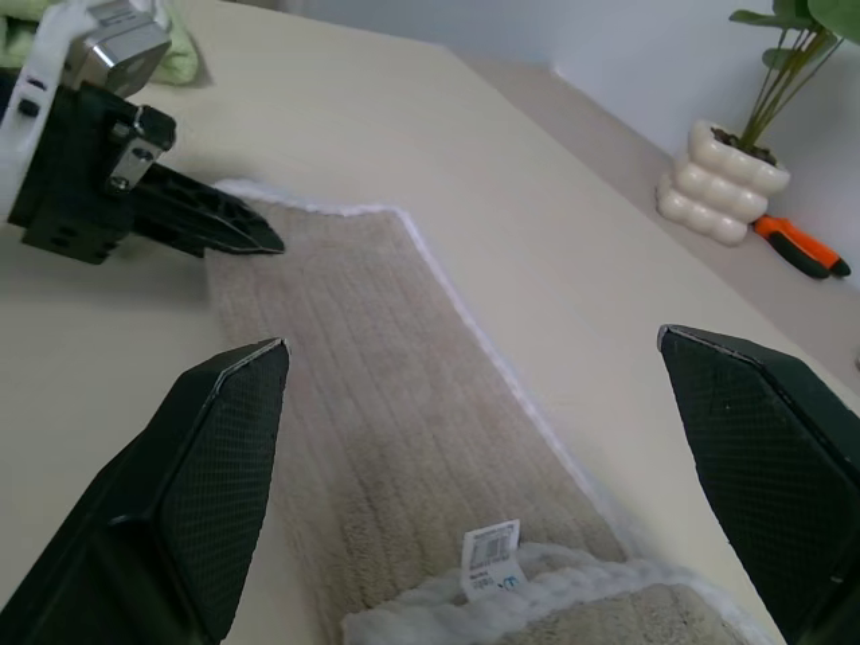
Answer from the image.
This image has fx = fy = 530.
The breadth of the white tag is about 1.9 cm.
